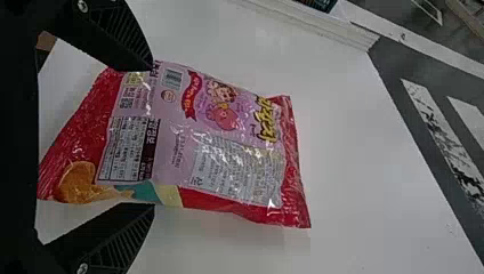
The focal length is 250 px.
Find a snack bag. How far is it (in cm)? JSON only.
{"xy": [187, 142], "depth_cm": 21.6}
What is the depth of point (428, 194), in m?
0.403
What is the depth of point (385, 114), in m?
0.490
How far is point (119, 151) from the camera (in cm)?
19.6
